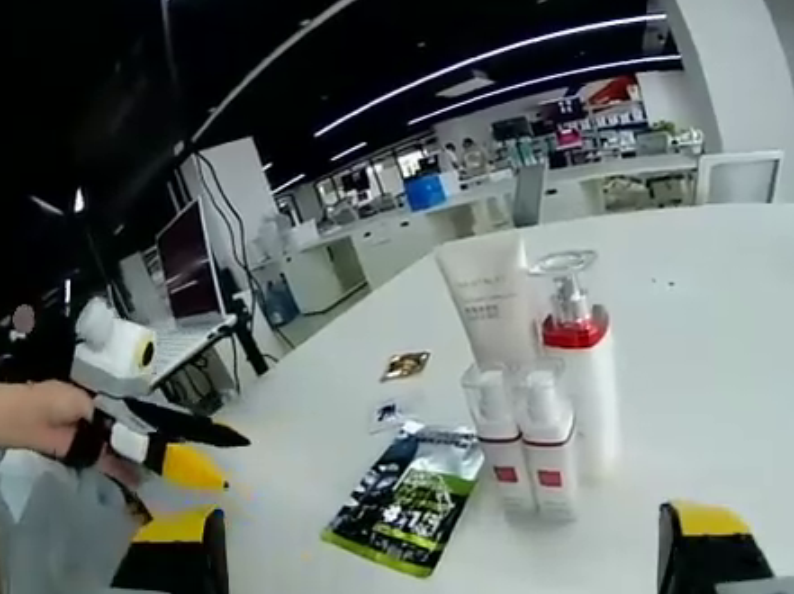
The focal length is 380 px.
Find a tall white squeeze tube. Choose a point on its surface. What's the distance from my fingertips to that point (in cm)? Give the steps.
Where the fingertips would meet: pixel (471, 499), depth ≈ 12.8 cm
Tall white squeeze tube: pixel (487, 272), depth ≈ 23.0 cm
Ahead = object depth - fingertip depth = 23.0 - 12.8 = 10.2 cm
Right of the fingertips ≈ 1.7 cm
Down from the fingertips ≈ -10.0 cm
Distance = sqrt(ahead^2 + right^2 + down^2) = sqrt(10.2^2 + 1.7^2 + (-10.0)^2) = 14.4 cm
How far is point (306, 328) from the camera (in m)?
3.508
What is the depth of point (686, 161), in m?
1.983
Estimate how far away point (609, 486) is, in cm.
24.6
